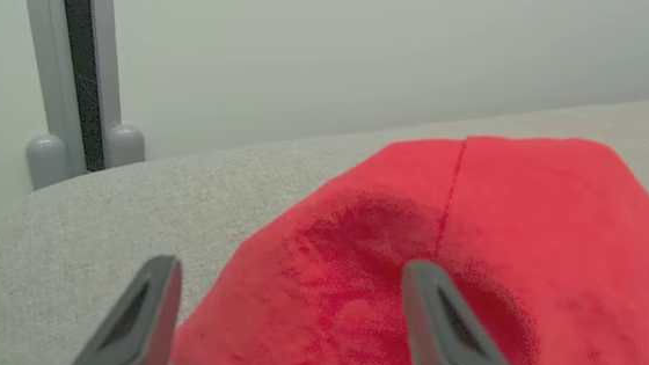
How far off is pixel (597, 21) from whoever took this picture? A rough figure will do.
Roughly 87 cm from the viewpoint.
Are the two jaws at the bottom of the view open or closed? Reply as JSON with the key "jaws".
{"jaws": "open"}
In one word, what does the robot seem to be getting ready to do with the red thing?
Grasping
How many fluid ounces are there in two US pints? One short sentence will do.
Two US pints make 32 US fluid ounces.
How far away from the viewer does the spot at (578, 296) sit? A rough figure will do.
It's 12 cm away.
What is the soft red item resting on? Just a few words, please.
A light grey, textured surface
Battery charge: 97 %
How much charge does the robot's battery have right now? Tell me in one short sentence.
The battery charge is at 97 %.
